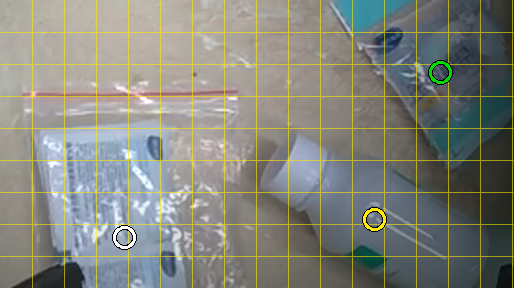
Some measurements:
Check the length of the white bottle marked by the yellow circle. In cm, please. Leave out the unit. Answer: 10.4
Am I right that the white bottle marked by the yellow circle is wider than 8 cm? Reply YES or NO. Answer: NO
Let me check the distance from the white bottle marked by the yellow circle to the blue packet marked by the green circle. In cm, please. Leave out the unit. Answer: 9.0
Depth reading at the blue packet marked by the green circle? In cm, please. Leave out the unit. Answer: 34.2
